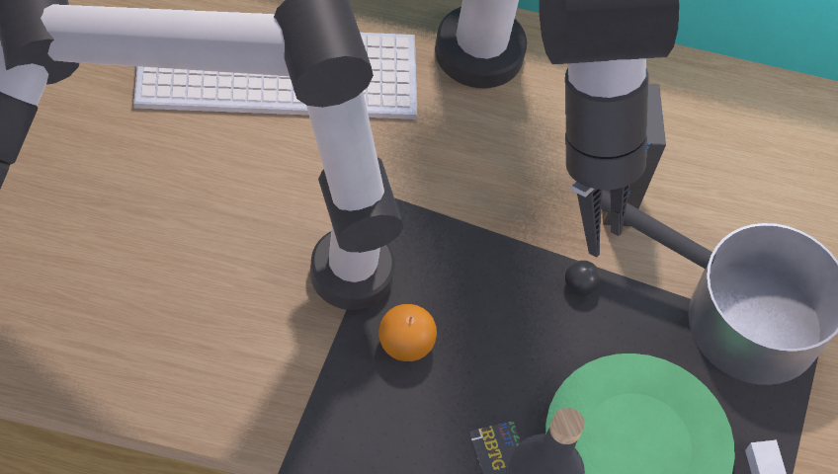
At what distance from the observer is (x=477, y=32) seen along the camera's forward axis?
1.911 metres

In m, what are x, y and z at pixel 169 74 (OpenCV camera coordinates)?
(-0.317, -0.207, 1.911)

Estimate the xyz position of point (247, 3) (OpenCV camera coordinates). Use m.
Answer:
(-0.229, -0.312, 2.004)

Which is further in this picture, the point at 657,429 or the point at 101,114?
the point at 101,114

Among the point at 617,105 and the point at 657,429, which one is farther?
the point at 657,429

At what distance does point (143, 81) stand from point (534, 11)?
21.13 inches

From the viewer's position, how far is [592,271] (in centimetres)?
179.6

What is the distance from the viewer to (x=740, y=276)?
1.858 metres

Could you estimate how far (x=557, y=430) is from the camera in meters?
1.399

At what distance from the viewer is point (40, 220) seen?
5.914ft

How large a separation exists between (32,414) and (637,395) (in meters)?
0.692

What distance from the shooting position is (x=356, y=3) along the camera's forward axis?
79.65 inches

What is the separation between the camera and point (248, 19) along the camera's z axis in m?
1.417

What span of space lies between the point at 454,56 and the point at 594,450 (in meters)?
0.554

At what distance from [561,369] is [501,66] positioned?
1.385ft

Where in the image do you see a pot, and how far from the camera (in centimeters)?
[756, 296], 184.5 centimeters

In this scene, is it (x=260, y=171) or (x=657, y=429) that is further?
(x=260, y=171)

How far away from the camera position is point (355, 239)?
5.411 ft
